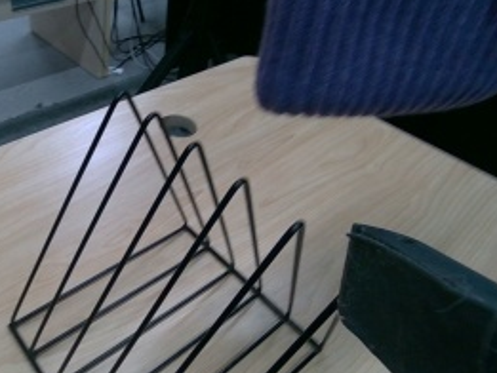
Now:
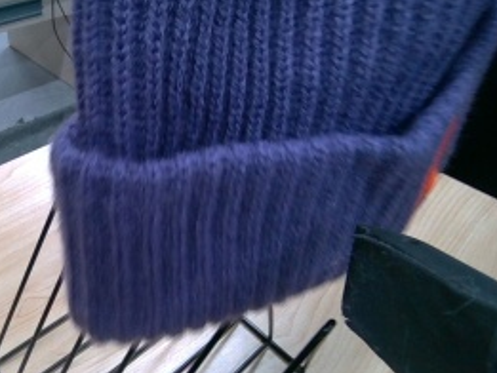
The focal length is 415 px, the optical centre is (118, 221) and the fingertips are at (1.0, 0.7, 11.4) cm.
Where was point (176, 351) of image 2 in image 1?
[192, 322]
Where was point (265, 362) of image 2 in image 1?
[282, 338]
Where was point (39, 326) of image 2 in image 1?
[58, 291]
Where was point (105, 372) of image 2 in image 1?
[121, 339]
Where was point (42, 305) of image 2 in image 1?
[62, 272]
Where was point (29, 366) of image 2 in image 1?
[48, 328]
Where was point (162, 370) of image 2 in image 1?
[177, 340]
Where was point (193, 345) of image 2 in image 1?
[209, 318]
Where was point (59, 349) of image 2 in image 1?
[78, 313]
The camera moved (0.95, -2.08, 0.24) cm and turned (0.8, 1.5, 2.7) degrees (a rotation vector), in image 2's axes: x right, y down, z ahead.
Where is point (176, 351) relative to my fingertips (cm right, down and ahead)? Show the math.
In image 1: (192, 322)
Lens distortion: small
Corrected for the turn = (192, 322) rotated by (-0.8, -1.5, -2.7) degrees = (186, 324)
Shift in y = 324 - 351 = -27 px
Pixels from centre = 324 - 221 = 103 px
Depth = (focal length * move down - pixels from centre * move ahead) / shift = (415 * (-2.08) - 103 * 0.24) / (-27) = (-863.2 - 24.72) / (-27) = -887.92 / (-27) = 32.9 cm
Right of the camera = (x - centre x) * depth / focal length = (176 - 118) * 32.9 / 415 = 4.6 cm
Down from the camera = (y - centre y) * depth / focal length = (351 - 221) * 32.9 / 415 = 10.3 cm
From the fingertips = (right, down, depth) - fingertips = (4.6, 10.3, 32.9) - (1.0, 0.7, 11.4) = (3.6, 9.6, 21.5) cm
If I closed now, would that point be between the fingertips? no
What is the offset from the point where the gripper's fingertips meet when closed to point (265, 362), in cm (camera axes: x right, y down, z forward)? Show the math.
In image 1: (282, 338)
Lens distortion: small
Corrected for the turn = (282, 338) rotated by (-0.8, -1.5, -2.7) degrees = (276, 335)
Shift in y = 335 - 362 = -27 px
Pixels from centre = 335 - 221 = 114 px
Depth = (focal length * move down - pixels from centre * move ahead) / shift = (415 * (-2.08) - 114 * 0.24) / (-27) = (-863.2 - 27.36) / (-27) = -890.56 / (-27) = 33.0 cm
Right of the camera = (x - centre x) * depth / focal length = (265 - 118) * 33.0 / 415 = 11.7 cm
Down from the camera = (y - centre y) * depth / focal length = (362 - 221) * 33.0 / 415 = 11.2 cm
From the fingertips = (right, down, depth) - fingertips = (11.7, 11.2, 33.0) - (1.0, 0.7, 11.4) = (10.7, 10.5, 21.6) cm
If I closed now, would that point be between the fingertips? no
